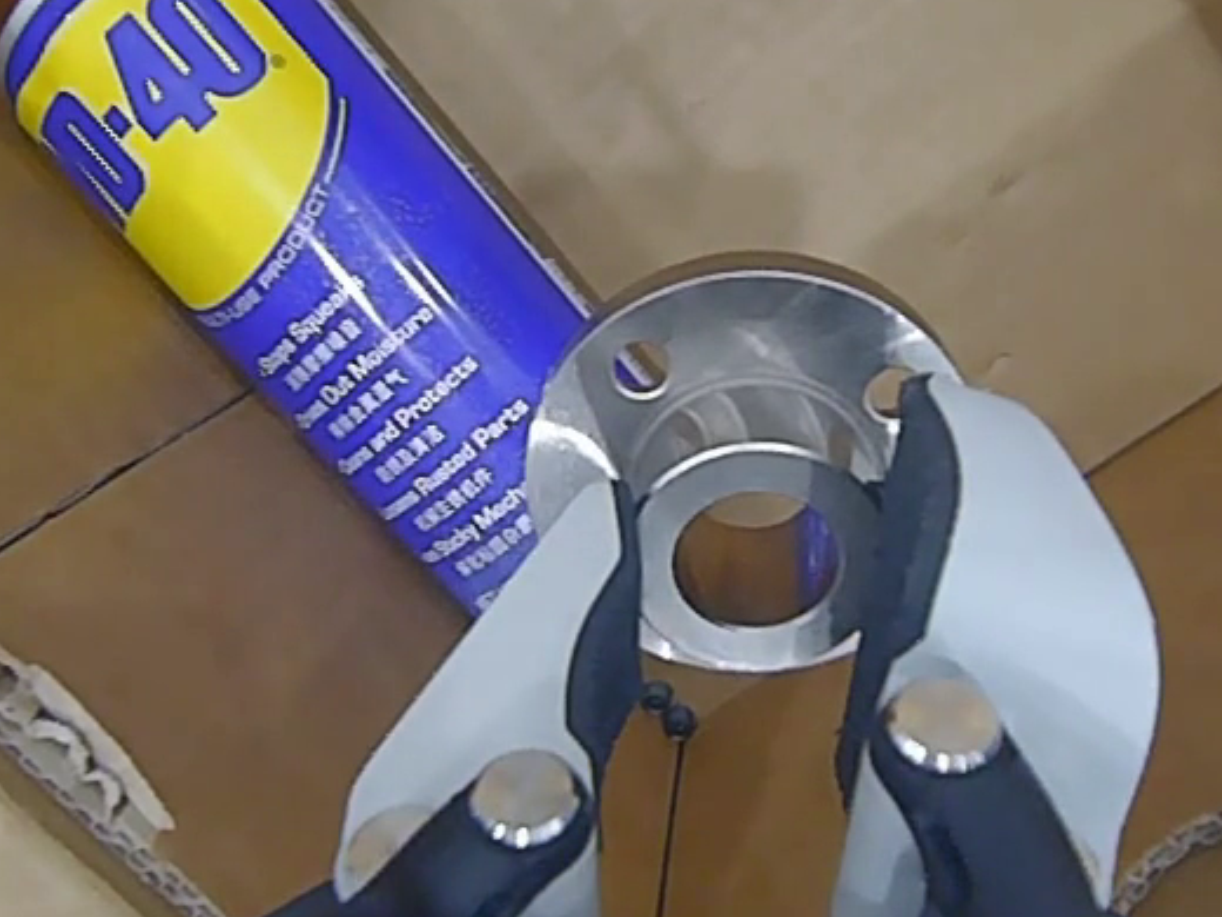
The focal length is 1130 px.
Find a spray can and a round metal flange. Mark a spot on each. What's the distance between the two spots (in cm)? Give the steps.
Spray can: pixel (184, 67), depth ≈ 19.7 cm
Round metal flange: pixel (739, 386), depth ≈ 12.6 cm
Gap across the image ≈ 11.5 cm
Depth gap = 19.7 - 12.6 = 7.1 cm
Distance = √(gap across the image² + depth gap²) = √(11.5² + 7.1²) = 13.5 cm
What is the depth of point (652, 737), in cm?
29.6
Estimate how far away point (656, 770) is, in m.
0.29
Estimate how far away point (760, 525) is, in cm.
13.6
